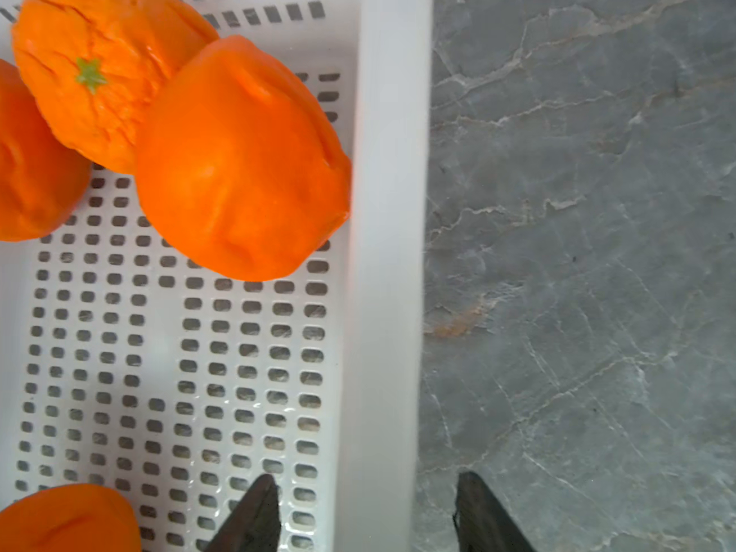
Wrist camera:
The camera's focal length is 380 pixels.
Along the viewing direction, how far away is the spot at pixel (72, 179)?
176 mm.
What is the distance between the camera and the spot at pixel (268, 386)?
181 mm.
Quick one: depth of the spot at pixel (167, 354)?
194 mm.
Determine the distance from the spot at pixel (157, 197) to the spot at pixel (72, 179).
92 mm.
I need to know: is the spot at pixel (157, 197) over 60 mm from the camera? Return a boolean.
True
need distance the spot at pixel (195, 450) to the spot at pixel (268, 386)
49 mm.
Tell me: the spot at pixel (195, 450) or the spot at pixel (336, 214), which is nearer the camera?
The spot at pixel (336, 214).
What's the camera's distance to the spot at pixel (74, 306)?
209 mm.
